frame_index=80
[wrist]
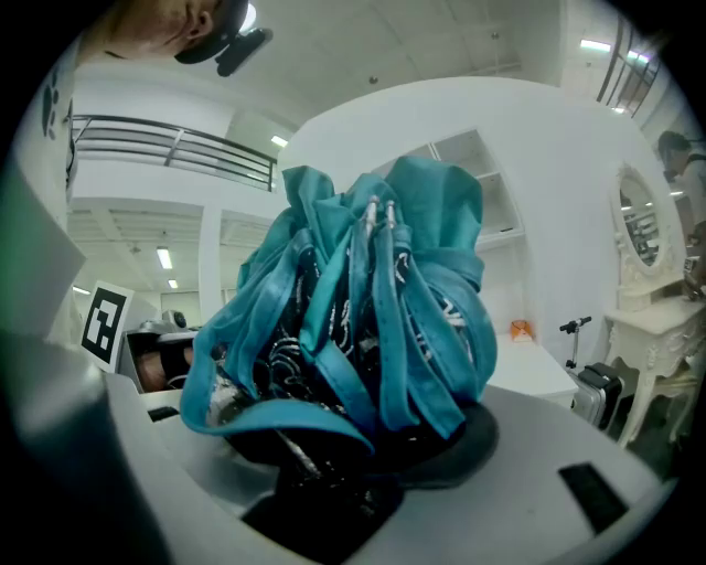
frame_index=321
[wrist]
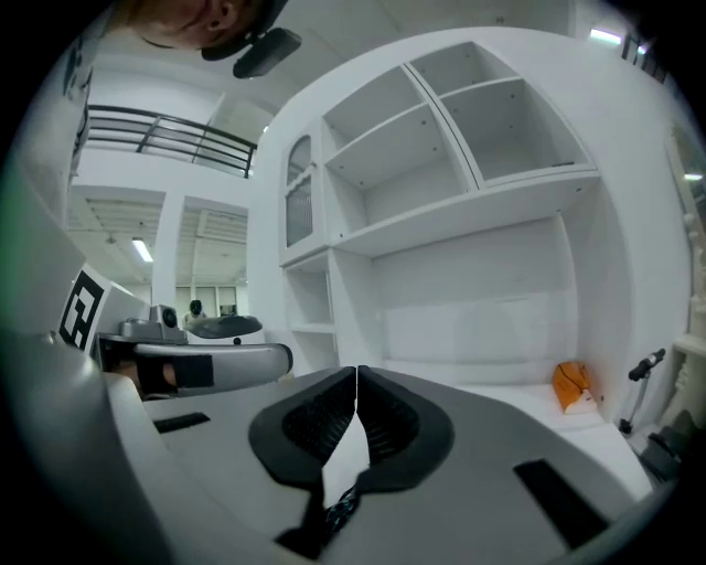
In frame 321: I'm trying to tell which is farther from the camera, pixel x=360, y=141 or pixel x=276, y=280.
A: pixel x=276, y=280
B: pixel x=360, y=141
A: pixel x=276, y=280
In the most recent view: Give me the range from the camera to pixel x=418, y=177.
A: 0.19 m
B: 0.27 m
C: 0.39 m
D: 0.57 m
D: 0.57 m
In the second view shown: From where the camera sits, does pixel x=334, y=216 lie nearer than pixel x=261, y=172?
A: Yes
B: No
A: Yes
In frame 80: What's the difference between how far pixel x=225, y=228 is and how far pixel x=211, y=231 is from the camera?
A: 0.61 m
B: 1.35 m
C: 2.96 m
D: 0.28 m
A: 0.61 m
